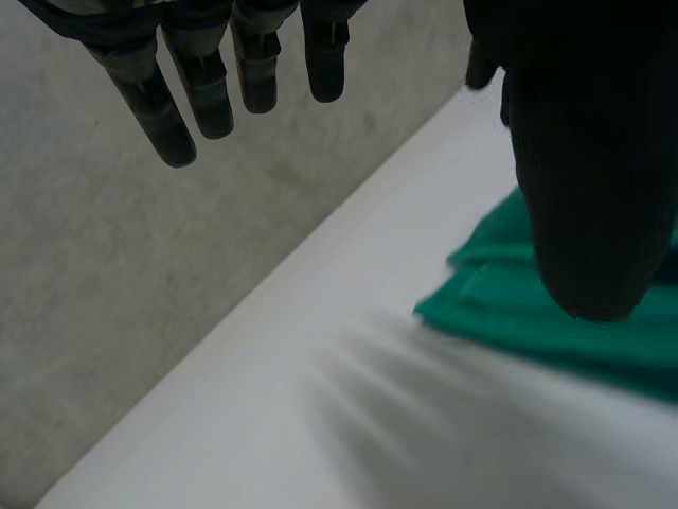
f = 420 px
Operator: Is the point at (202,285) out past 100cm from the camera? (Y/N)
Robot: N
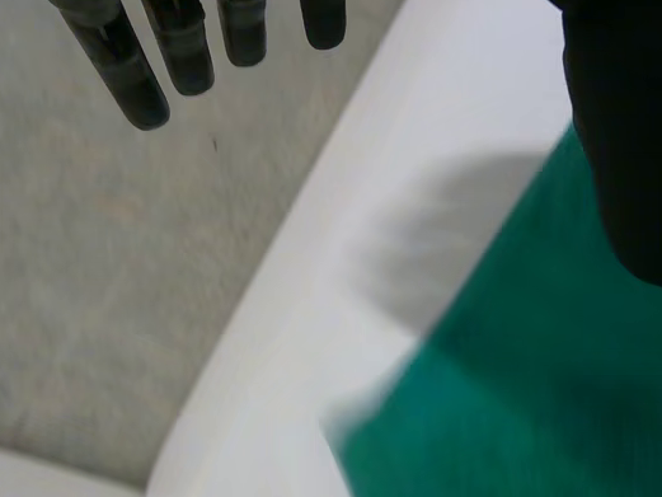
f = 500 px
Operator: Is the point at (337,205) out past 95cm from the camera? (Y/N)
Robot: N
